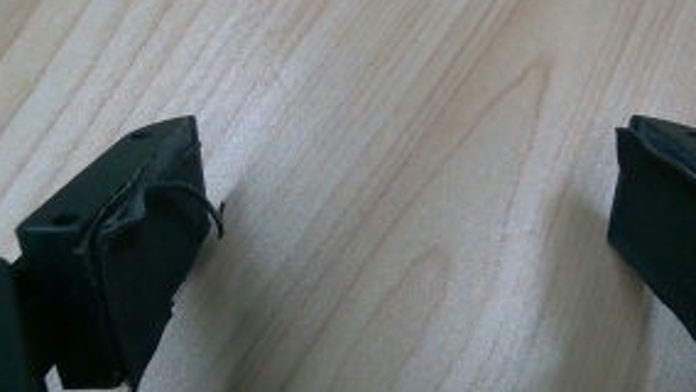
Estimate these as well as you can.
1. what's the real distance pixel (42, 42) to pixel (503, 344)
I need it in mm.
Approximately 116 millimetres
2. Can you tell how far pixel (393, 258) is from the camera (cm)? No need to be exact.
Approximately 10 centimetres
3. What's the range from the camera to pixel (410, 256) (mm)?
Approximately 99 millimetres
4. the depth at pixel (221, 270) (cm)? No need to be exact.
Approximately 10 centimetres
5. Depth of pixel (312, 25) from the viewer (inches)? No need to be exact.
Approximately 5 inches
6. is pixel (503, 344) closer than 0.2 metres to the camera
Yes
